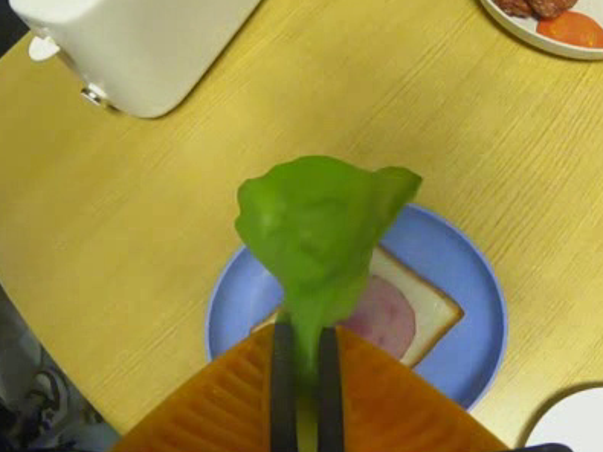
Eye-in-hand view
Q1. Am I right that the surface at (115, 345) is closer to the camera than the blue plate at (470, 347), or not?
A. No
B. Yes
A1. A

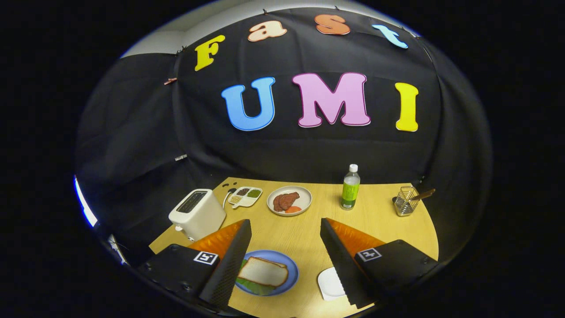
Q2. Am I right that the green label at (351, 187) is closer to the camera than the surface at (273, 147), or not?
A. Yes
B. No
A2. A

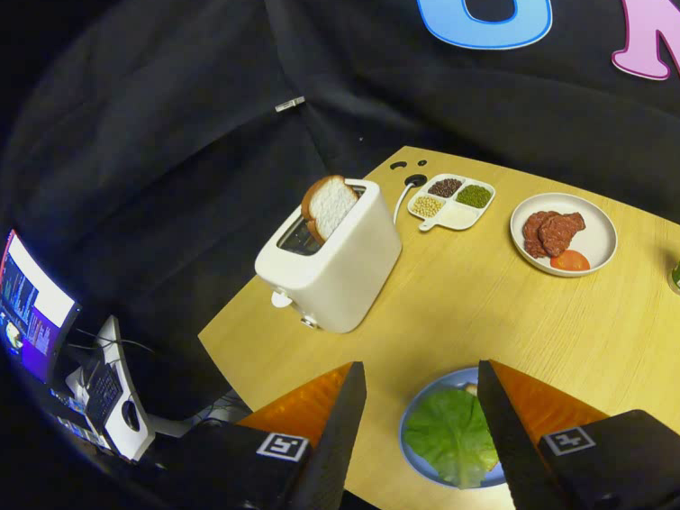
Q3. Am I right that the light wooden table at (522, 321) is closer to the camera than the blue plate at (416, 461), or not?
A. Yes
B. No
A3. B

